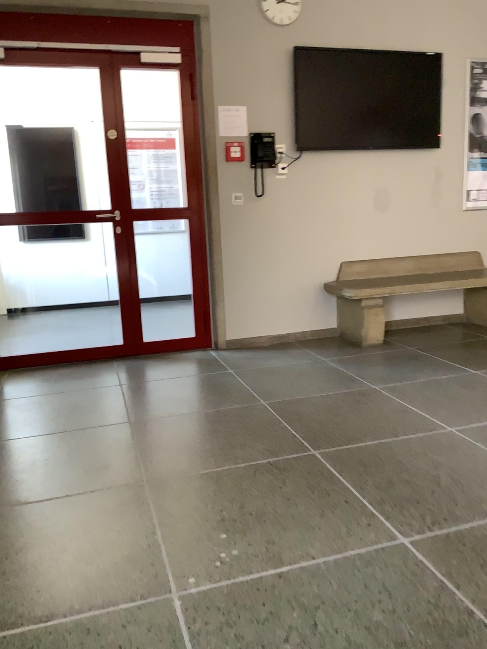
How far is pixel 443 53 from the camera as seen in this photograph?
4297 millimetres

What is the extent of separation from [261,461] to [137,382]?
1.40 m

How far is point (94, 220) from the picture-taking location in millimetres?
3957

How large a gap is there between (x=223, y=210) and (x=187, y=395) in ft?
5.28

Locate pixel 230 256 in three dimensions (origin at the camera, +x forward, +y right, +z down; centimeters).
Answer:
(418, -9, -47)

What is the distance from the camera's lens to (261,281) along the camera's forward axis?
14.0 ft

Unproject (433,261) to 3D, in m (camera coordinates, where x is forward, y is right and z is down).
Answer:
(4.62, 1.64, -0.48)

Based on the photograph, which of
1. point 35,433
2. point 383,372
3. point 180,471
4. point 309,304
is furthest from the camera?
point 309,304

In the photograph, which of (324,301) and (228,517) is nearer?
(228,517)

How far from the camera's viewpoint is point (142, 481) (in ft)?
6.92

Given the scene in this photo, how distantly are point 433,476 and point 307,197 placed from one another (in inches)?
107

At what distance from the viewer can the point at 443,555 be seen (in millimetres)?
1591

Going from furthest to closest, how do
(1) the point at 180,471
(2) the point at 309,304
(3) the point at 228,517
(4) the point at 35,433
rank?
(2) the point at 309,304 > (4) the point at 35,433 > (1) the point at 180,471 > (3) the point at 228,517

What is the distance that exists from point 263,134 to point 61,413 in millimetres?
2510

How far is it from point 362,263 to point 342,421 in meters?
2.12

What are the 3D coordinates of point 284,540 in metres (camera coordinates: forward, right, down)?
(1.70, 0.13, 0.70)

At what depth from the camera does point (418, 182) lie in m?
4.52

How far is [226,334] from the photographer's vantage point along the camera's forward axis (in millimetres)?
4242

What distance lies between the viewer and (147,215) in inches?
162

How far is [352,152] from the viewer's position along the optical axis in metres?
4.29

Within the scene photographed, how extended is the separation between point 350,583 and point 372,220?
135 inches

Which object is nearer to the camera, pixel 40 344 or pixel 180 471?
pixel 180 471

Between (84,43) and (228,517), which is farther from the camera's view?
(84,43)
